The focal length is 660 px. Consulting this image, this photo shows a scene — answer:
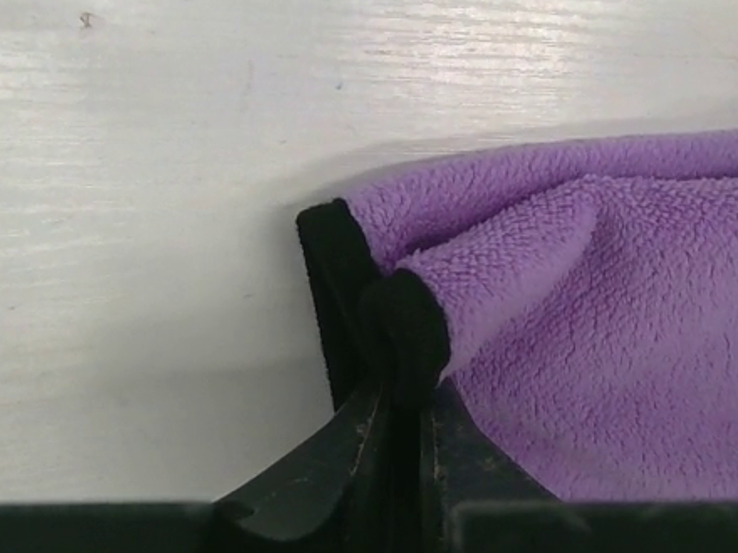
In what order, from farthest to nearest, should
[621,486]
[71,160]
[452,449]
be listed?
[621,486], [71,160], [452,449]

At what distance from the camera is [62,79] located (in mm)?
122

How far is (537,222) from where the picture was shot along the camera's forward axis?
0.440 feet

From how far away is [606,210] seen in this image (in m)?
0.138

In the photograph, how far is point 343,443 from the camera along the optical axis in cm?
10.0

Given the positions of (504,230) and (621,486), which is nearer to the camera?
(504,230)

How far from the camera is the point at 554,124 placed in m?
0.145

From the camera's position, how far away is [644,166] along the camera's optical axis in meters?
0.148

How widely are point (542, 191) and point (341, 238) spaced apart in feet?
0.150

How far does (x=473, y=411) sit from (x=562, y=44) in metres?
0.083

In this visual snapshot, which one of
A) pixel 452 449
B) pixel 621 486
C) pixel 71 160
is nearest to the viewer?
pixel 452 449

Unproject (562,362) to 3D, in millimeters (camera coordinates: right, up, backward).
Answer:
(43, -19, -143)

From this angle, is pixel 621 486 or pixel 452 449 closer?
pixel 452 449

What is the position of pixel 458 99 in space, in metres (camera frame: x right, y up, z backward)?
(0.019, 0.037, -0.139)

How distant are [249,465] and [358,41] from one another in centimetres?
9.3

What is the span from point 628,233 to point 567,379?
0.035 m

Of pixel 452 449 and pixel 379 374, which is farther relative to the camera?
pixel 379 374

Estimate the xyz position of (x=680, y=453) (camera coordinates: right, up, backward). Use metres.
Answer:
(0.079, -0.045, -0.157)

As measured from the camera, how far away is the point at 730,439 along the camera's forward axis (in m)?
0.160

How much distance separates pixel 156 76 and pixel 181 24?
1.0 centimetres

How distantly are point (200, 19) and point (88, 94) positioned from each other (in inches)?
0.95

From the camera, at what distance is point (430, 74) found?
13.6 centimetres

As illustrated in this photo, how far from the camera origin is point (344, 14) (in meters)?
0.130
